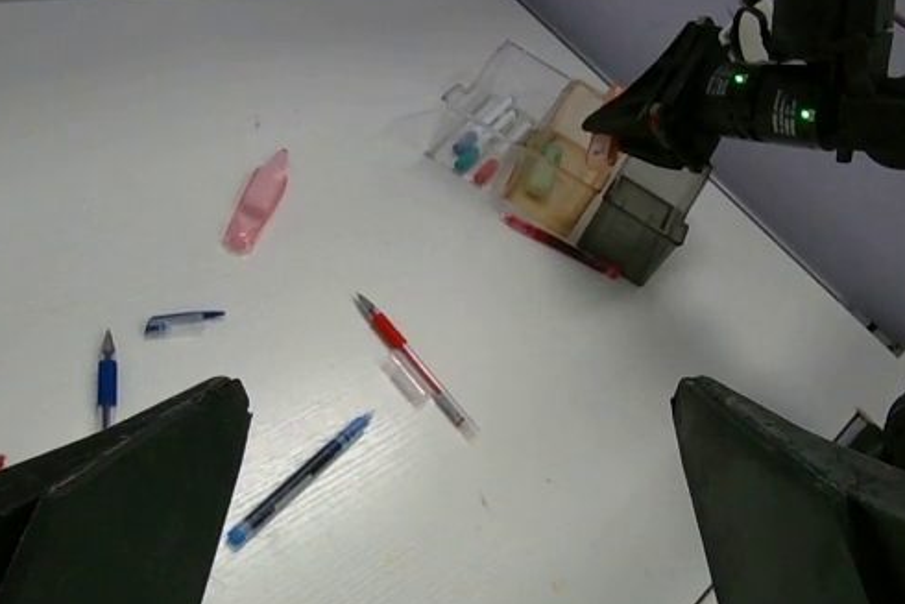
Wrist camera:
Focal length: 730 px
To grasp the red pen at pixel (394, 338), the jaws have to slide left.
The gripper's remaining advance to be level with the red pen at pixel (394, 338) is 22.7 cm.
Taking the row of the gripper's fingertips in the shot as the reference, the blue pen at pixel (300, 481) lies below it.
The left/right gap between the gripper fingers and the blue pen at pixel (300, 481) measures 10.4 cm to the left.
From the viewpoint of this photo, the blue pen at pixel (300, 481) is 42.4 cm away.
